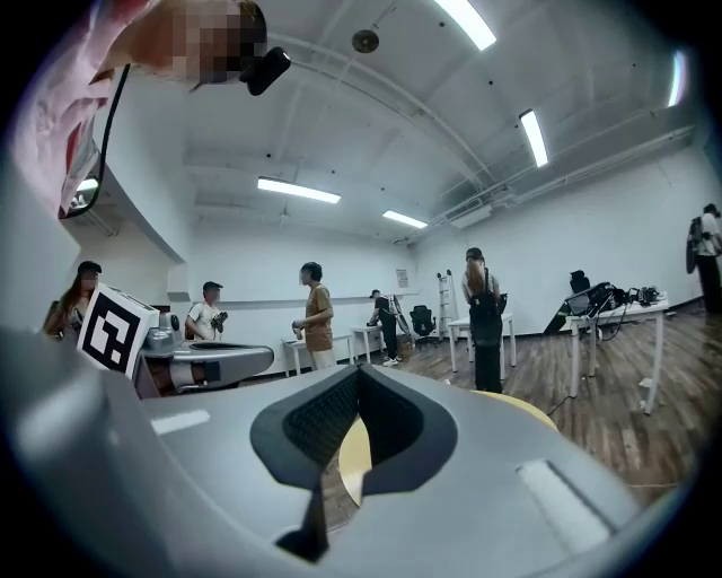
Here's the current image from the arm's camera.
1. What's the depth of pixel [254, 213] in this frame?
2.74 meters
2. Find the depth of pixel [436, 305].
4.43 meters
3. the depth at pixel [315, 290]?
1.58 meters
